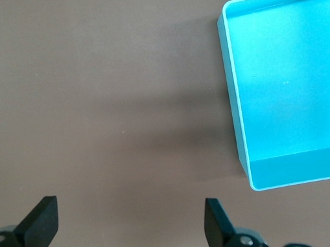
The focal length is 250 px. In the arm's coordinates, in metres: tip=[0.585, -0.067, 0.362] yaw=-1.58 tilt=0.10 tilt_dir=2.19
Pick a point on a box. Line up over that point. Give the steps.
Box: pixel (237, 106)
Spot straight below the gripper: (156, 111)
Offset right in the image ≈ 0.137 m
Offset up in the image ≈ 0.025 m
Image right, in the arm's axes = (cos(yaw), sin(yaw)) = (cos(-1.58), sin(-1.58)) = (-0.009, -1.000)
Image up, in the arm's axes = (-sin(yaw), cos(yaw)) = (1.000, -0.009)
Move = offset right × image right + offset up × image up = 0.137 × (-0.009, -1.000) + 0.025 × (1.000, -0.009) = (0.024, -0.137) m
New position = tip + move = (0.585, -0.067) + (0.024, -0.137) = (0.609, -0.204) m
Length of the move = √(0.024² + (-0.137)²) = 0.139 m
Lined up before moving (within 0.02 m)? 0.139 ≥ 0.02, so no
